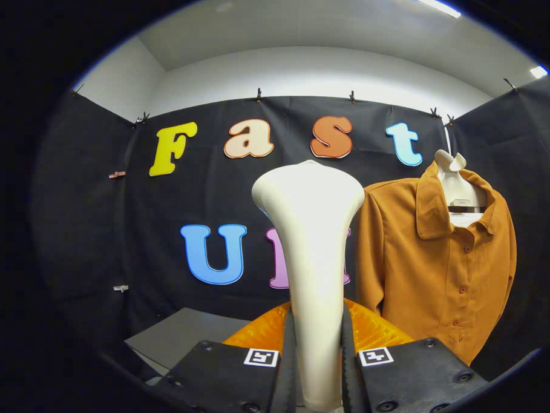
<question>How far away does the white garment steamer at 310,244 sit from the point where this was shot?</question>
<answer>Estimated at 11.3 cm.</answer>
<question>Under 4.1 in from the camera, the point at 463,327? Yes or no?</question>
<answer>No.</answer>
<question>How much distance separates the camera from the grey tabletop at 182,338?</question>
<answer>Estimated at 35.0 cm.</answer>
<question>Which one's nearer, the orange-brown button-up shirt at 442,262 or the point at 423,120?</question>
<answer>The orange-brown button-up shirt at 442,262 is the nearer one.</answer>
